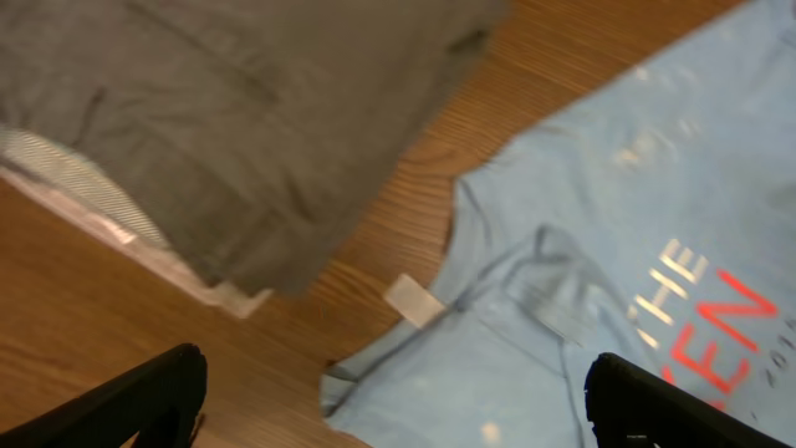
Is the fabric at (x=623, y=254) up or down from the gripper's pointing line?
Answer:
You'd move down.
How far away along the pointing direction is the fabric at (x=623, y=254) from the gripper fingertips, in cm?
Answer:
It's 21.2 centimetres.
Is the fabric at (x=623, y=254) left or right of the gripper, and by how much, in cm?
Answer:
Estimate: 18.2 centimetres right.
